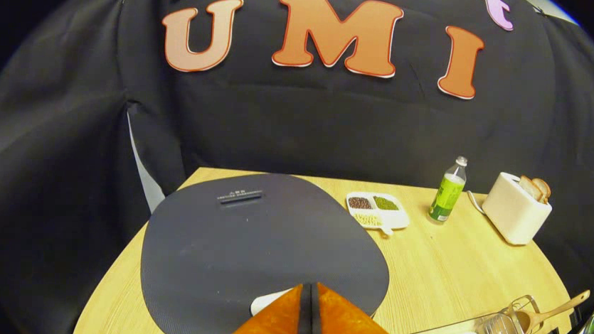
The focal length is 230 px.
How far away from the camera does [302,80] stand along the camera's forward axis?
64.3 cm

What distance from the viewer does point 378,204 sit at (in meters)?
0.586

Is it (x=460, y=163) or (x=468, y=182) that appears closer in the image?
(x=460, y=163)

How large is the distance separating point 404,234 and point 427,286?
170 mm

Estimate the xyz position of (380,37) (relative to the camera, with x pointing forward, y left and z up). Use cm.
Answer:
(53.9, -23.7, 44.6)

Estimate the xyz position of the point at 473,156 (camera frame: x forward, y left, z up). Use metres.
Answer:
(0.669, -0.659, 0.066)

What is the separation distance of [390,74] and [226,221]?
645 millimetres

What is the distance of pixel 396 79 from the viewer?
0.601 metres

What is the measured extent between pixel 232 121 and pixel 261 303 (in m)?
0.698

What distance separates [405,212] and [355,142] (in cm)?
30.0

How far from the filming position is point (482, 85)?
54.3 cm

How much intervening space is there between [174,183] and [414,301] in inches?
42.26

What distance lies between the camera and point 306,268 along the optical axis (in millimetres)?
161

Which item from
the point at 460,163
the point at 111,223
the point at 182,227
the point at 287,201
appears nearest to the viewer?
the point at 182,227

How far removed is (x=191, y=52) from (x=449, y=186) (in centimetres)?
90.8

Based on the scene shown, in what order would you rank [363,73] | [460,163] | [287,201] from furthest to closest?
1. [363,73]
2. [460,163]
3. [287,201]

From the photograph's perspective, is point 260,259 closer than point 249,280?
No

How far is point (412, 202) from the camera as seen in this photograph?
0.617m

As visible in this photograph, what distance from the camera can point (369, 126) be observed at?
0.685 metres

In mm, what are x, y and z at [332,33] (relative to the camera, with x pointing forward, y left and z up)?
(554, -97, 451)

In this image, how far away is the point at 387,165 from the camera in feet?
2.428

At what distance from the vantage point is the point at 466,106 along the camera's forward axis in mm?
594

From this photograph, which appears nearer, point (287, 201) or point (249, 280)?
point (249, 280)
